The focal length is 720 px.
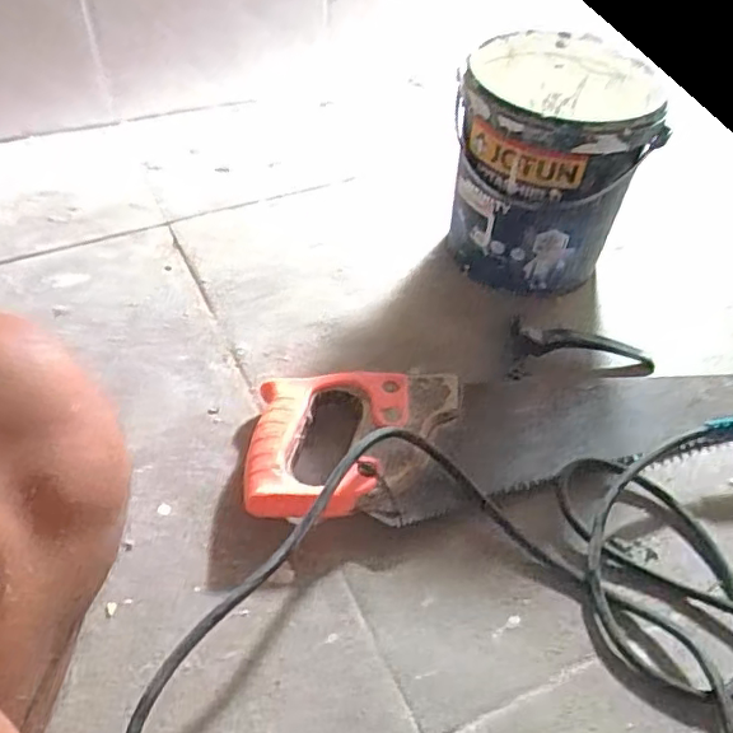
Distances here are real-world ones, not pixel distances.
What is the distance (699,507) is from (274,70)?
74.5 centimetres

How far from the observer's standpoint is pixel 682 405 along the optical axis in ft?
1.824

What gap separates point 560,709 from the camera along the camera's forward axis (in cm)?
40.7

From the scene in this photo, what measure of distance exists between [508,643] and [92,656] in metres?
0.244

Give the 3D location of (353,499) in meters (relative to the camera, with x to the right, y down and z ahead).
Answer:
(-0.009, 0.087, 0.468)

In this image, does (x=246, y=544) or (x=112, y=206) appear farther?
(x=112, y=206)

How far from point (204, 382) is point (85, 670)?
0.223 metres

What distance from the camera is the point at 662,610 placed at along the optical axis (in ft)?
1.467

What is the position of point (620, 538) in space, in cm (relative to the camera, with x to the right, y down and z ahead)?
(16.8, 11.4, 47.7)

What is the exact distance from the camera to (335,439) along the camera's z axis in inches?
20.25

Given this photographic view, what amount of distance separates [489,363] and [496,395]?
37 millimetres

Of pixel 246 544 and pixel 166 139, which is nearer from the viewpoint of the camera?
pixel 246 544

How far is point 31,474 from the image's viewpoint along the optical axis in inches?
11.91

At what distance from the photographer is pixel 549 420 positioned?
1.763 feet

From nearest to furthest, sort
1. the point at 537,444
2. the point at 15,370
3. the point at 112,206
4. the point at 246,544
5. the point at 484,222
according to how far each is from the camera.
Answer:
the point at 15,370
the point at 246,544
the point at 537,444
the point at 484,222
the point at 112,206

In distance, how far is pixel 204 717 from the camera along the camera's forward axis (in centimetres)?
39.6

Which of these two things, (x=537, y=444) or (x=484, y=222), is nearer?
(x=537, y=444)

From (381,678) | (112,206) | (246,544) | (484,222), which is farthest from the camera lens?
(112,206)

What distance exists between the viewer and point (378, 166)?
1.194m

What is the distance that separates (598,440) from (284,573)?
247 mm

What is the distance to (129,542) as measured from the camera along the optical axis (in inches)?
18.13

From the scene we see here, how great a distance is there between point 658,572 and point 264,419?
0.279 meters

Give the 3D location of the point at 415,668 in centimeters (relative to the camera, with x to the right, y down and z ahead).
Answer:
(2.8, 17.6, 41.8)
